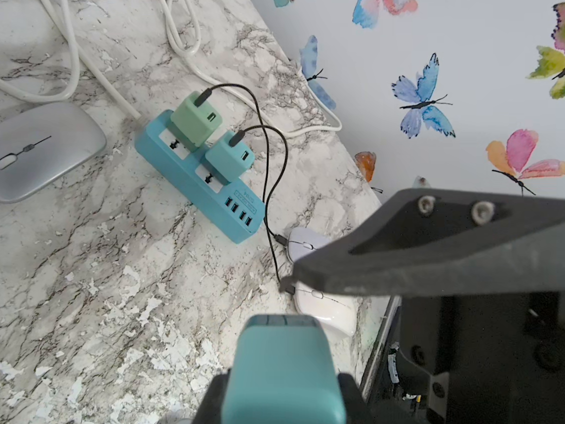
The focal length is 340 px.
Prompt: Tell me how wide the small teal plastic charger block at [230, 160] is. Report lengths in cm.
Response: 4.4 centimetres

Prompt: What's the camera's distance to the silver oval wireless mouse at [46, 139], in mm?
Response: 284 millimetres

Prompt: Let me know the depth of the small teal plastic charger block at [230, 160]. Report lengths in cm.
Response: 35.3 centimetres

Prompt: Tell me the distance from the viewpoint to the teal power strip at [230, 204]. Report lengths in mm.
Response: 379 millimetres

